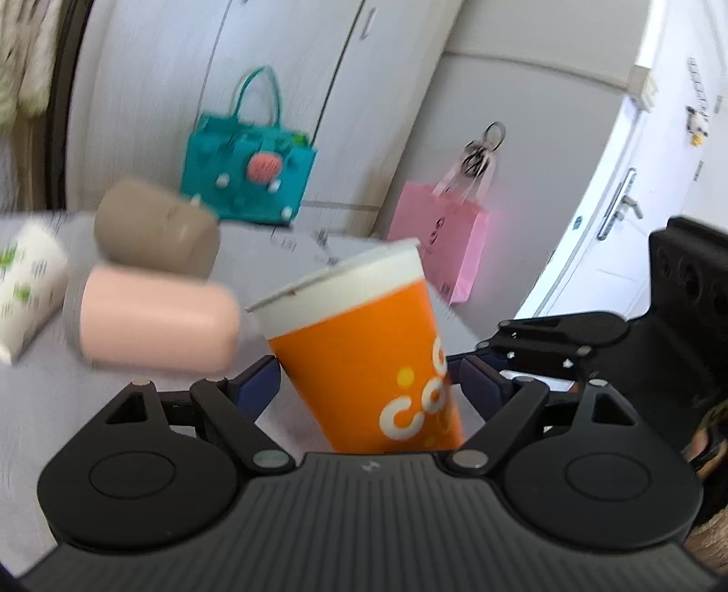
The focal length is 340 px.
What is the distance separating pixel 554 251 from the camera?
2.285 ft

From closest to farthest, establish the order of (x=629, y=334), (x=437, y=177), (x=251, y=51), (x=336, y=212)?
(x=629, y=334), (x=251, y=51), (x=437, y=177), (x=336, y=212)

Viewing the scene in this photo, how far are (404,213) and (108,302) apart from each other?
2.954 feet

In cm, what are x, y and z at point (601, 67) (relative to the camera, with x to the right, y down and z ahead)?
(55.0, -50.6, 53.5)

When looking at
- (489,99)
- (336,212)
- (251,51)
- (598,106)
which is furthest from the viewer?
(336,212)

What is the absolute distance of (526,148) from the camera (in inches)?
29.54

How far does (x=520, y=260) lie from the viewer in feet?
2.535

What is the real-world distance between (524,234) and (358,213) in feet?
1.979

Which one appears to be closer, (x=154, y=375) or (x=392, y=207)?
(x=154, y=375)

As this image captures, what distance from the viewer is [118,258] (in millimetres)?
230

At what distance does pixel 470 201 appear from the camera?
86.9 centimetres

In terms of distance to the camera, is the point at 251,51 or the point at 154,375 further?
the point at 251,51

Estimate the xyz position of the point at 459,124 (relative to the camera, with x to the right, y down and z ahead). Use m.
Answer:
(0.281, -0.486, 0.940)

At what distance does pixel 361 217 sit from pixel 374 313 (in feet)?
3.618

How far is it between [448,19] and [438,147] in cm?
47.3

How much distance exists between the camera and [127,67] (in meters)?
0.514

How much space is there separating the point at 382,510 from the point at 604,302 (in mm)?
1279

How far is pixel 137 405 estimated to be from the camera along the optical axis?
7.8 centimetres

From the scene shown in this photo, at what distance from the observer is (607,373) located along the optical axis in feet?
0.428

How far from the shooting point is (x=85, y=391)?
0.148m

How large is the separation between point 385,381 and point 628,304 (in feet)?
4.925

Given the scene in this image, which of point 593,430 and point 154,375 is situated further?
point 154,375

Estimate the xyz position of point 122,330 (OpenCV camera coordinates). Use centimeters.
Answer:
(-13.9, 2.7, 15.4)
